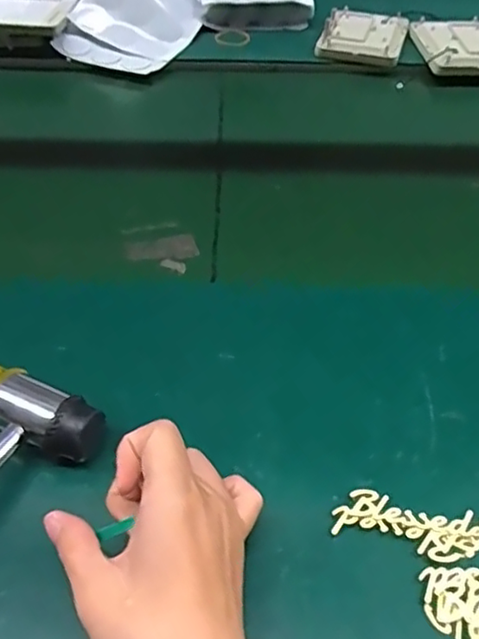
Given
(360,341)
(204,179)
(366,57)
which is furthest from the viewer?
(366,57)

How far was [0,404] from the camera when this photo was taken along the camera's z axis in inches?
13.46

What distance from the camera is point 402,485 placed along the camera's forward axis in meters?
0.340

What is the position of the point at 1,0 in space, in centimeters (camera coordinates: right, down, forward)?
(-31.4, -42.0, 80.9)

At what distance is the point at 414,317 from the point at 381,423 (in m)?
0.102

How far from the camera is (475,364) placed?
409mm

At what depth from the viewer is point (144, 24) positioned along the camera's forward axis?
2.597 ft

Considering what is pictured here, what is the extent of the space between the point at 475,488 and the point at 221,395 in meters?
0.155

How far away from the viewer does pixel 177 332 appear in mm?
419

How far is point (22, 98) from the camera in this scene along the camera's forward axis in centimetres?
77.6

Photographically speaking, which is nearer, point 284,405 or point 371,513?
point 371,513

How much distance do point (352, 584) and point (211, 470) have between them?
0.298 ft

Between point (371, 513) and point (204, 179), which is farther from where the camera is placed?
point (204, 179)

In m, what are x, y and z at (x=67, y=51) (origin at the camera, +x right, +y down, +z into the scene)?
(-0.204, -0.317, 0.728)

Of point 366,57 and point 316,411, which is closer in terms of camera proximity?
point 316,411

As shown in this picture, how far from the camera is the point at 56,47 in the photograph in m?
0.735

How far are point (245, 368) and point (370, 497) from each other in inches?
4.54

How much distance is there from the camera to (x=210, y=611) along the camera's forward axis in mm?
237

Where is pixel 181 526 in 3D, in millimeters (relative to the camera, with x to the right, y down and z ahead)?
(-24, 83, 247)

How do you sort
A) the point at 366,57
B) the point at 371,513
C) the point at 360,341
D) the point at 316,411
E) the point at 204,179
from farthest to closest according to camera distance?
the point at 366,57 → the point at 204,179 → the point at 360,341 → the point at 316,411 → the point at 371,513

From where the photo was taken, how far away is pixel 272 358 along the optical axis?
1.337ft

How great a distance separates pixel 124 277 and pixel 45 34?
43.2 cm

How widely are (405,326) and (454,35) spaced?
20.52 inches
